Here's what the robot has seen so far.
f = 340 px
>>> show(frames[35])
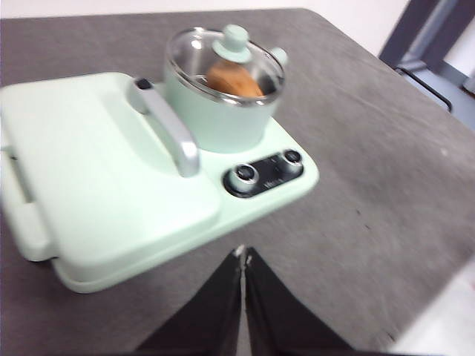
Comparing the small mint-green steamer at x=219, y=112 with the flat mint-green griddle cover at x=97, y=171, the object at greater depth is the small mint-green steamer.
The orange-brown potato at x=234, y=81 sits 426 millimeters from the camera.
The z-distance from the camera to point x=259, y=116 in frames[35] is 423 millimeters.
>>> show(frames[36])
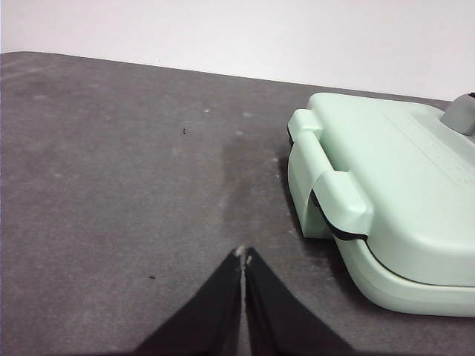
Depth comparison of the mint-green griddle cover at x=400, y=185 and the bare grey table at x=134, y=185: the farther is the bare grey table.
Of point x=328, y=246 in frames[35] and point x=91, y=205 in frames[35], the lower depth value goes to point x=91, y=205 in frames[35].
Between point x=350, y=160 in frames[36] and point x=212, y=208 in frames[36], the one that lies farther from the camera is point x=212, y=208 in frames[36].
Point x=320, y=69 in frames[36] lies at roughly 706 millimeters from the camera.
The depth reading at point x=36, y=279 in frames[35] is 346 millimeters.
